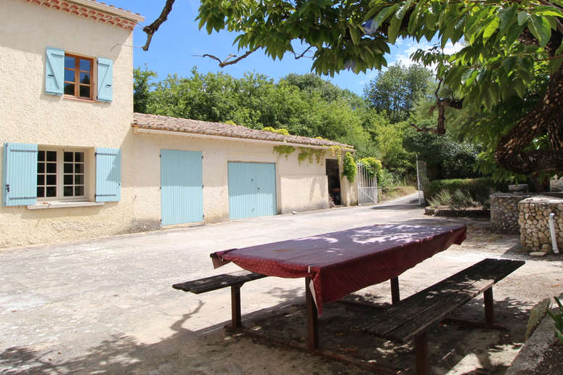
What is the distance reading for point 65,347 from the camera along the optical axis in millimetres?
3975

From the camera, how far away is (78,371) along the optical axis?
11.4 feet

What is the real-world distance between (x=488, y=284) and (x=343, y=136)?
24905 mm

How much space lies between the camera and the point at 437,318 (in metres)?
2.86

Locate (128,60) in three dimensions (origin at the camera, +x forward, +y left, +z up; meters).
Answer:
(12.18, 4.30, 3.60)

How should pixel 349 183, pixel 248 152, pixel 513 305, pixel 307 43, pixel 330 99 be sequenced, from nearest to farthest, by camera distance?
pixel 307 43, pixel 513 305, pixel 248 152, pixel 349 183, pixel 330 99

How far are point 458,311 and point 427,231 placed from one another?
0.86 m

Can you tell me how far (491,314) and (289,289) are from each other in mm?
2553

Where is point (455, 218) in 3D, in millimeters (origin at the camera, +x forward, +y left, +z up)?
(13047, -5304, -933)

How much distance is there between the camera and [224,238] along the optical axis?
34.8ft

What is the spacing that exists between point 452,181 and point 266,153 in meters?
7.35

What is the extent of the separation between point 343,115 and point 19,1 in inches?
826

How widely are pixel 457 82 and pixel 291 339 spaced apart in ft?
8.66

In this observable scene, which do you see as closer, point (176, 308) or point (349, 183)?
point (176, 308)

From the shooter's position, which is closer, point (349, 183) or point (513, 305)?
point (513, 305)

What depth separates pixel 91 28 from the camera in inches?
448

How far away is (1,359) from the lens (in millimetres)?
3770

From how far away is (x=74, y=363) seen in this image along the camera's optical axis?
3.62 m

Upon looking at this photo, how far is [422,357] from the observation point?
295 centimetres

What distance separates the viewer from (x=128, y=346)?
3.96 m

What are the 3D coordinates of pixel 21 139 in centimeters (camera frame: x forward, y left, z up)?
(1021, 597, 113)

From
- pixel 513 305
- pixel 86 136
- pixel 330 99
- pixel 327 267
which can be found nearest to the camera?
pixel 327 267
